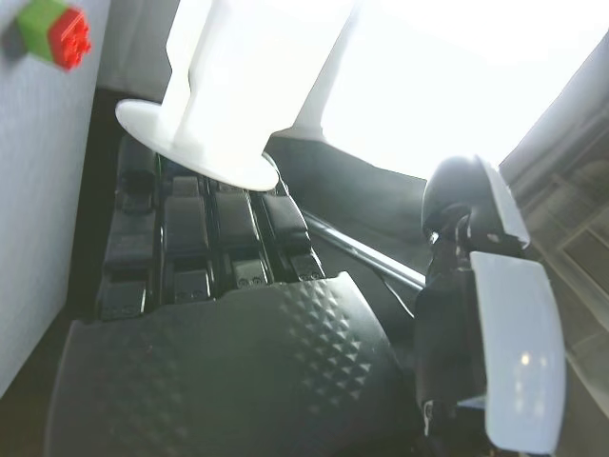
**Question:** What distance separates point (591, 236) from the camera?
**Answer:** Roughly 1.47 m from the viewpoint.

**Question:** Could you work out the distance between point (578, 288) and point (591, 236)?
**Answer:** Around 0.27 m, point to point.

**Question:** What's the distance from my viewpoint to point (578, 288)?
**Answer:** 1.48 m or so.

